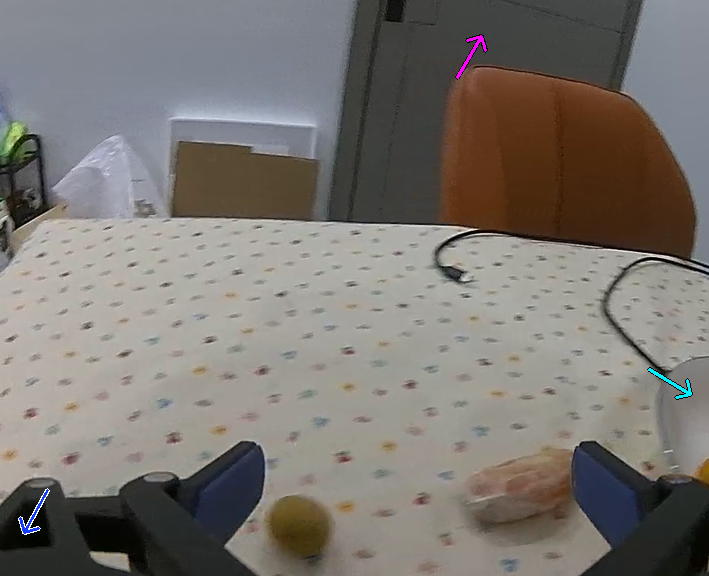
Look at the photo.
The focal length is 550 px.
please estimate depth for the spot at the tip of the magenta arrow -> 152.4 centimeters
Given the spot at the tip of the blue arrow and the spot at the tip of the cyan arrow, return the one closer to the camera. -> The spot at the tip of the blue arrow
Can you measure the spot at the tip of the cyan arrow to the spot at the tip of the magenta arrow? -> 149.8 centimeters
